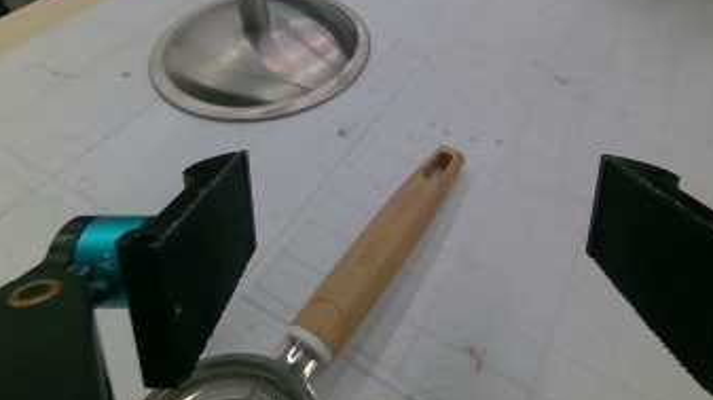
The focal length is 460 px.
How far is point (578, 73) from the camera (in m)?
0.301
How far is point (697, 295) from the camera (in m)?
0.073
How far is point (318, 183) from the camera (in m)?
0.238
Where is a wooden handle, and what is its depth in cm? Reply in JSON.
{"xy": [348, 295], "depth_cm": 17.7}
